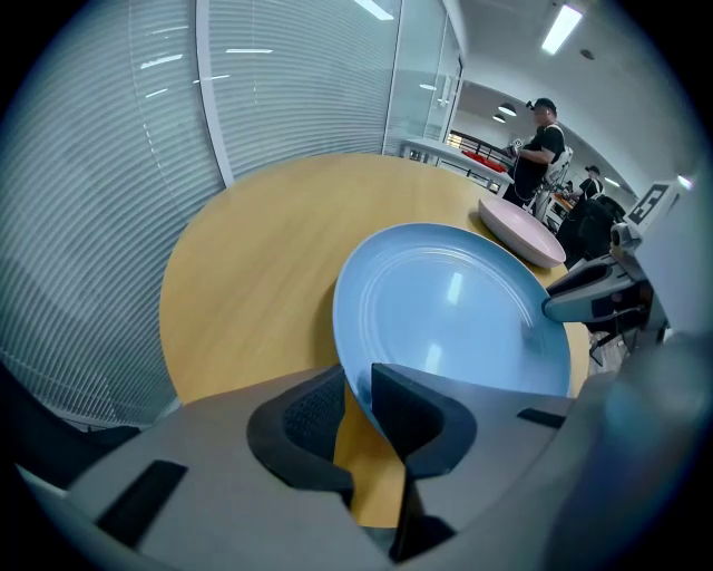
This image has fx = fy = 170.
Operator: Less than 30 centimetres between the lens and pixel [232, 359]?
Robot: Yes
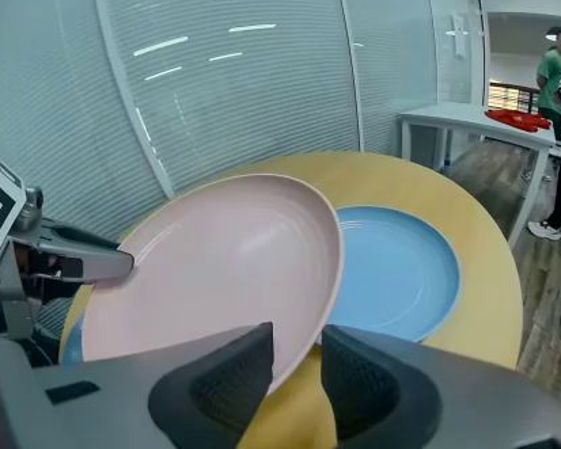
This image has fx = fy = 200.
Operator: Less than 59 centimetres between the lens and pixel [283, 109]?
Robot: No
